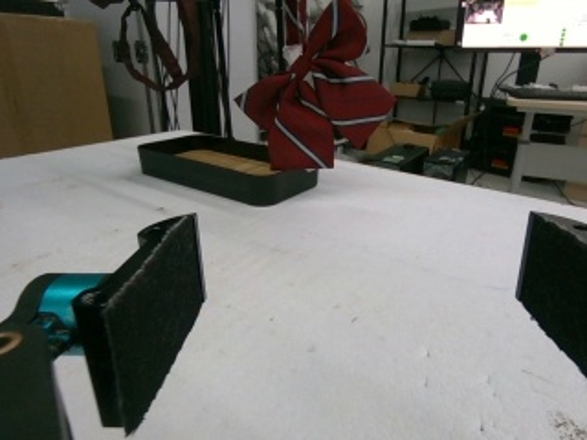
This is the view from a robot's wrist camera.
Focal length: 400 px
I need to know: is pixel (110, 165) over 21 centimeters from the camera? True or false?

true

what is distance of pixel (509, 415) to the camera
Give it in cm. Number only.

15.6

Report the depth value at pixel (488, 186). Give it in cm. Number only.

239.6

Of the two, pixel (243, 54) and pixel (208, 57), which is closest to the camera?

pixel (208, 57)

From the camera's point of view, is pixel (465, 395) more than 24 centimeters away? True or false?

false

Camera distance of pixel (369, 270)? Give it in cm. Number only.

26.3

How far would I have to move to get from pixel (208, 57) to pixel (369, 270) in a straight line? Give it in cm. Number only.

133.4

